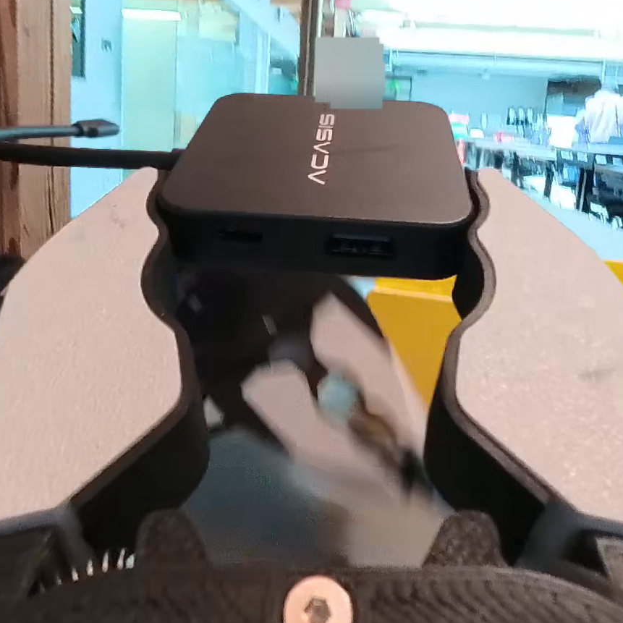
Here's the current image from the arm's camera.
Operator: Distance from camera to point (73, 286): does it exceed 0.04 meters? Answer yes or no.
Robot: yes
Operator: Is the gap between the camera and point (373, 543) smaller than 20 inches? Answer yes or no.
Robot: yes
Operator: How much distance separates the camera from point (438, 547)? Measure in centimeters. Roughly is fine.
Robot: 6 centimeters
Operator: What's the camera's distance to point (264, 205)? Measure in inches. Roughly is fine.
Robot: 4 inches
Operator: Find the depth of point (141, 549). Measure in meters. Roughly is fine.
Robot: 0.06 meters
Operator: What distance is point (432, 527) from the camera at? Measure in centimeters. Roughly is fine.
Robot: 35 centimeters
